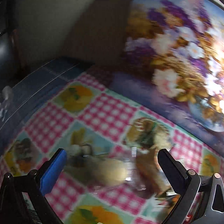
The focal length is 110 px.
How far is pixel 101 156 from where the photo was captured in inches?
8.65

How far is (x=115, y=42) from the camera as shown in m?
0.355

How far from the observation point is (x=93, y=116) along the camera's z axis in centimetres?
28.2

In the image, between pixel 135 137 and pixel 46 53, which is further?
pixel 46 53

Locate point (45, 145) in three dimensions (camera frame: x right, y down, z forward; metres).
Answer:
(-0.167, 0.081, 0.221)

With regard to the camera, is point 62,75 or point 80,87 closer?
point 80,87

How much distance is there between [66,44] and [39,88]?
0.306 metres

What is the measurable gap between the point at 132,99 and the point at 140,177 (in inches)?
8.78

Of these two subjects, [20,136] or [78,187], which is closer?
[78,187]

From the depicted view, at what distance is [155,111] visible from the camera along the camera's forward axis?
0.301 meters

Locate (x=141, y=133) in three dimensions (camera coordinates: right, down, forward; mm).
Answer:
(75, 54, 260)

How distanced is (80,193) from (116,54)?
45.7 centimetres

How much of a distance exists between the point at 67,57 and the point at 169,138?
613 mm

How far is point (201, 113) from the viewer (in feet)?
0.728

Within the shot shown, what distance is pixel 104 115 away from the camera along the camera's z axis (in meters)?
0.286

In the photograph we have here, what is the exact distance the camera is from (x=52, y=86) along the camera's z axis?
13.93 inches

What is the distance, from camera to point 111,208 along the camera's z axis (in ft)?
0.490
